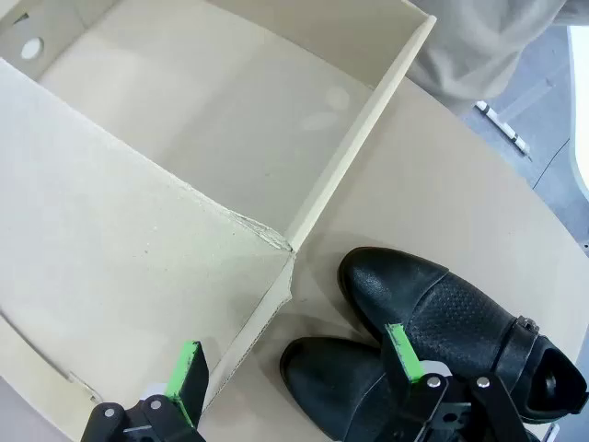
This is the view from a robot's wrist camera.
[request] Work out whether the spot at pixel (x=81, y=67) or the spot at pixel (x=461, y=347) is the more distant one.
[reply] The spot at pixel (x=81, y=67).
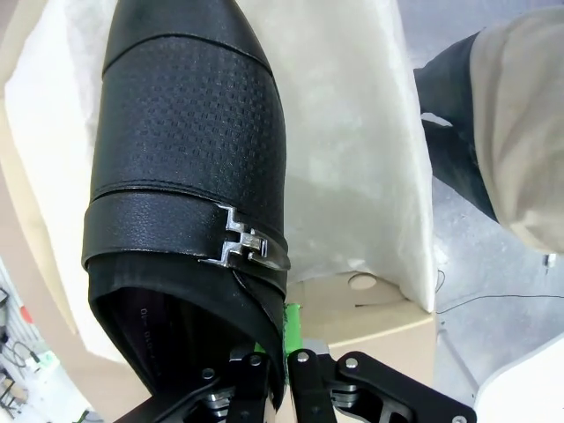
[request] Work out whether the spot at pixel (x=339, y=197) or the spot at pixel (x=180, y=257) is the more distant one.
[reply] The spot at pixel (x=339, y=197).
